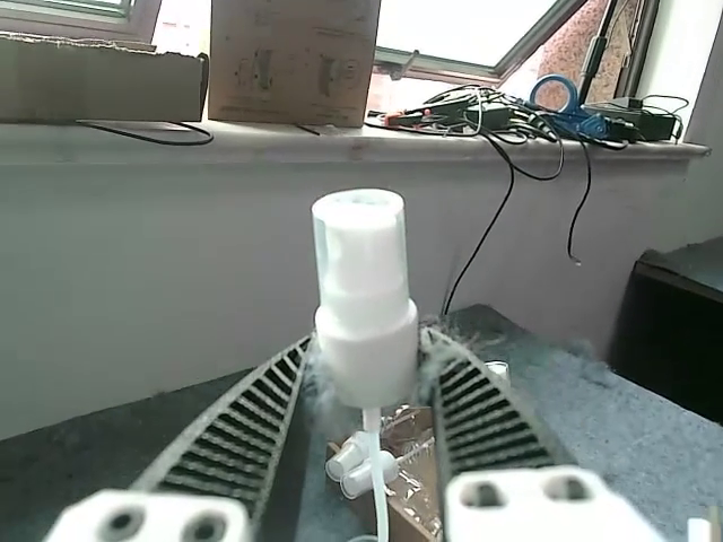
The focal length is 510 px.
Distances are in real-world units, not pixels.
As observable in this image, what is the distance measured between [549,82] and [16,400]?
0.83 meters

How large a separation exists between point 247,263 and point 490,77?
1.03m

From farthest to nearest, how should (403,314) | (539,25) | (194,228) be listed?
1. (539,25)
2. (194,228)
3. (403,314)

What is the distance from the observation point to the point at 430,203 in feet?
2.19

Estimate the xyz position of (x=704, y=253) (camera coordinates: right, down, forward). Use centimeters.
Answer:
(82.4, -4.3, 123.2)

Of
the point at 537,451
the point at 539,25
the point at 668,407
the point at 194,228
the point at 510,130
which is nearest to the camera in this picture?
the point at 537,451

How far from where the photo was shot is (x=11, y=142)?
360 mm

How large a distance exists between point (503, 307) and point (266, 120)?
20.98 inches

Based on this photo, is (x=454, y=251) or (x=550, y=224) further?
(x=550, y=224)

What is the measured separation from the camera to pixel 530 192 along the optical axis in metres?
0.80

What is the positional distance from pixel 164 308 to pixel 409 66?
0.85 metres

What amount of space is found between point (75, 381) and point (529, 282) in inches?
27.80

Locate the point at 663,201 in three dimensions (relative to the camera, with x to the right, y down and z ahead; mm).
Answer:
(664, -153, 1127)

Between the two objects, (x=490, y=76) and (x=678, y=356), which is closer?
(x=678, y=356)

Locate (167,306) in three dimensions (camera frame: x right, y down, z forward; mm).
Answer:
(-188, 34, 494)

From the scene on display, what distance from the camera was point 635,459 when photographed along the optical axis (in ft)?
1.63

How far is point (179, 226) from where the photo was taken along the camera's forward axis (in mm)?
473

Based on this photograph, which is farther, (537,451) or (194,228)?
(194,228)

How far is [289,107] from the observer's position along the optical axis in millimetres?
529

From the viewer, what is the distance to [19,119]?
14.15 inches

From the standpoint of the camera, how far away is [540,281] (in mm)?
919

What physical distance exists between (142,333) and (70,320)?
6.5 centimetres

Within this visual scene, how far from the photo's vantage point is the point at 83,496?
15.52 inches
